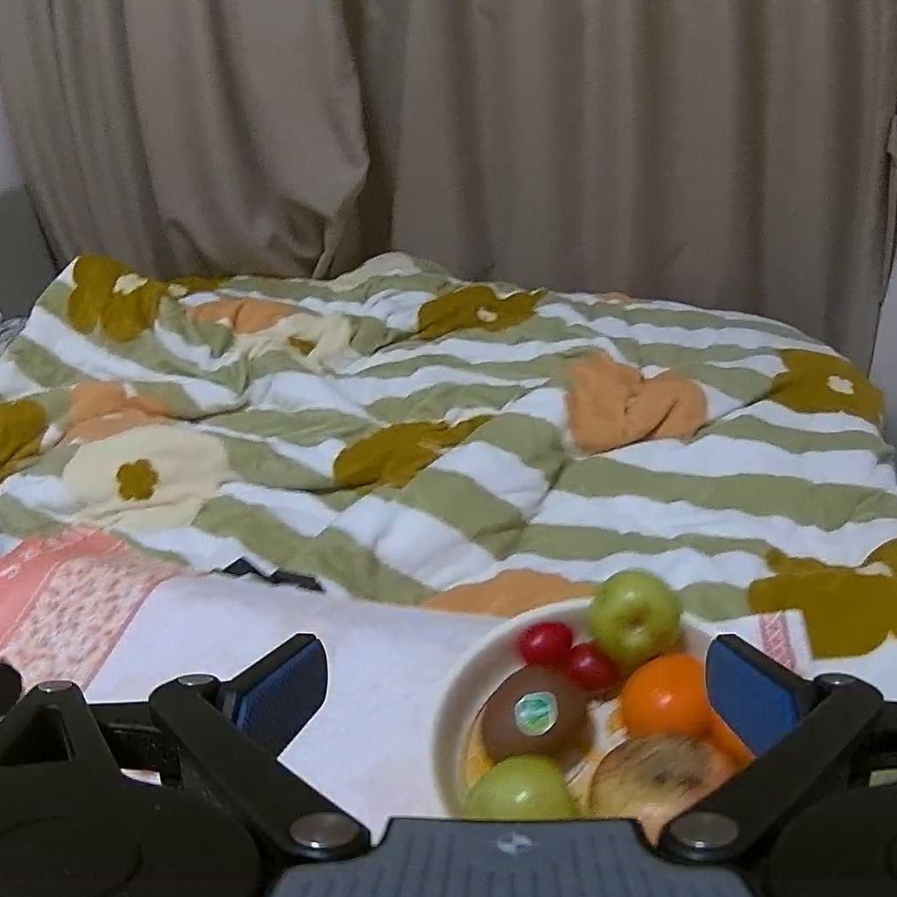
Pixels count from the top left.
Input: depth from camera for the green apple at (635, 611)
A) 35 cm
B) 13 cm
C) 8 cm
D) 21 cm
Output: A
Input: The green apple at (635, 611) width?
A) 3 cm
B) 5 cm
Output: B
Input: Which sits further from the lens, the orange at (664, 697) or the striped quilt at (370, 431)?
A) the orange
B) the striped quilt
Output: B
